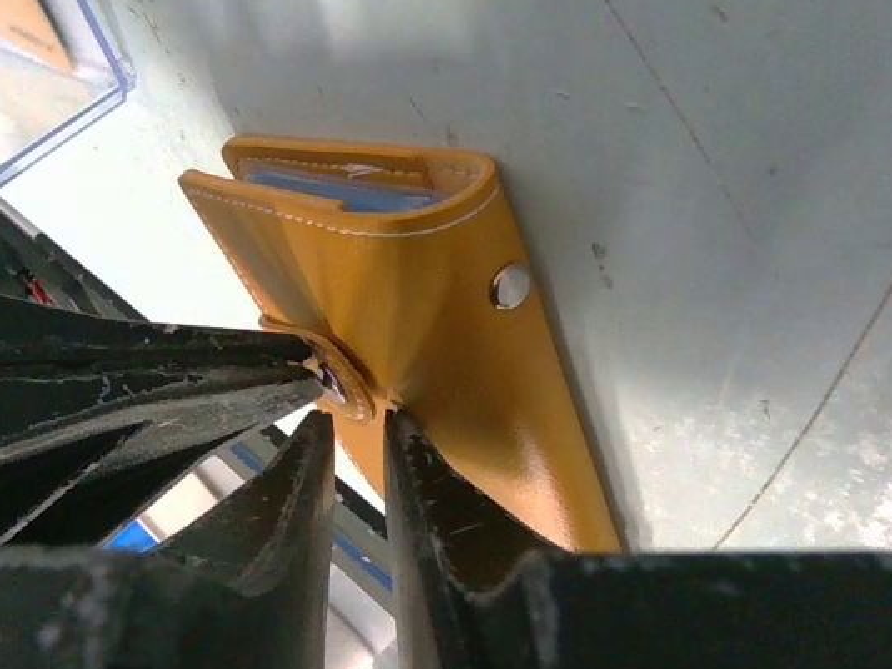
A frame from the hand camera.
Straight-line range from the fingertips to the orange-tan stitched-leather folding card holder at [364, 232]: 5.8 cm.
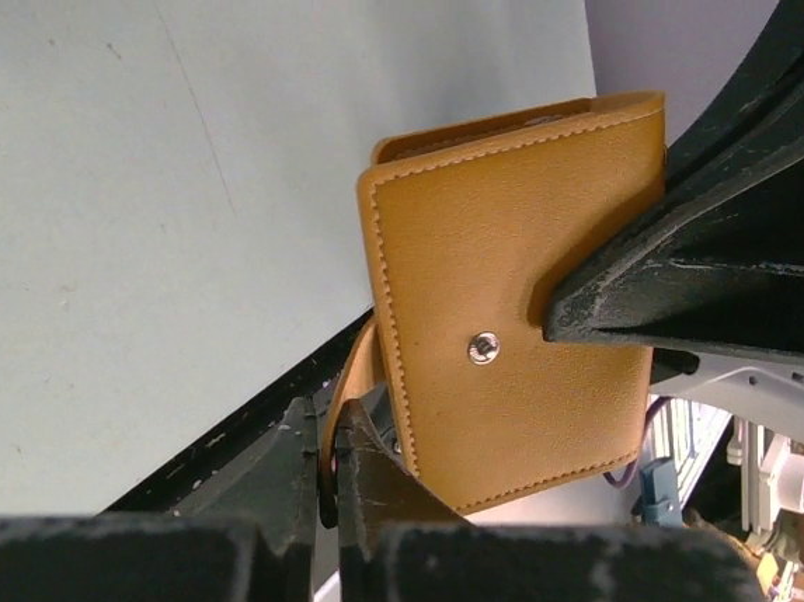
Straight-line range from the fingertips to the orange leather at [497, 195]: 6.5 cm.
